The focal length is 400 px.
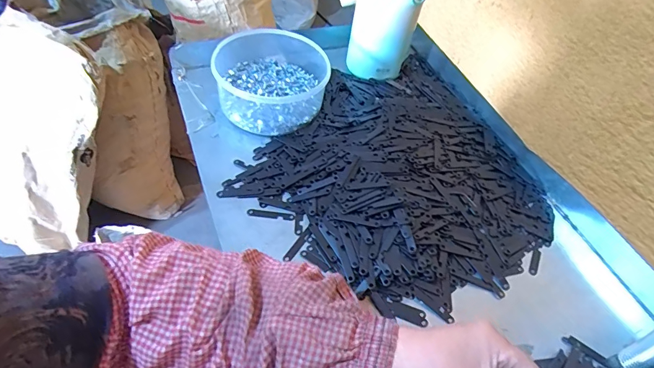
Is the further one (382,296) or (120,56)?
(120,56)

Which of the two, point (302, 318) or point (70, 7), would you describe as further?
point (70, 7)

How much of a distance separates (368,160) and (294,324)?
9.85 inches

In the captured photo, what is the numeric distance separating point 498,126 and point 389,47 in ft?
0.624

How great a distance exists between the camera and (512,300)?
410 mm

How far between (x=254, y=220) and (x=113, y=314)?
17.1 cm

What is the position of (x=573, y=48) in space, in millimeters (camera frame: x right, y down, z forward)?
(737, -404, 1183)

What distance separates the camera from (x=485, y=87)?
5.021ft

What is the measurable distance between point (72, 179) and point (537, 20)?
1.444 metres

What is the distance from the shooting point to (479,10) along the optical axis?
1509 mm

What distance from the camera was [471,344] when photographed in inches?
11.11

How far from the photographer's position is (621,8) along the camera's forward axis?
103.8 cm

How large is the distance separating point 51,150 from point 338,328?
3.188 ft

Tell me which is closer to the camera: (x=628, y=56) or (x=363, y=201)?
(x=363, y=201)

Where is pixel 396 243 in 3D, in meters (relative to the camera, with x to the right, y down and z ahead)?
(0.073, 0.062, 0.413)

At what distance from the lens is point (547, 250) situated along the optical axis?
0.452 m

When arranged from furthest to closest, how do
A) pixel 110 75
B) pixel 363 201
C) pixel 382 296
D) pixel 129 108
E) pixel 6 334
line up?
pixel 129 108 > pixel 110 75 > pixel 363 201 > pixel 382 296 > pixel 6 334

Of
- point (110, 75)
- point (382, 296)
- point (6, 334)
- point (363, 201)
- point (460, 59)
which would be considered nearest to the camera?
point (6, 334)

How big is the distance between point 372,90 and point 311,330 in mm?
392

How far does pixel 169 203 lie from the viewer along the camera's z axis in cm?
139.0

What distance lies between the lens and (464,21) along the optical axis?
1.605 meters

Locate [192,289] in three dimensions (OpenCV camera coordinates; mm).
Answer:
(-101, 79, 298)

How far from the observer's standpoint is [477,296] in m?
0.407
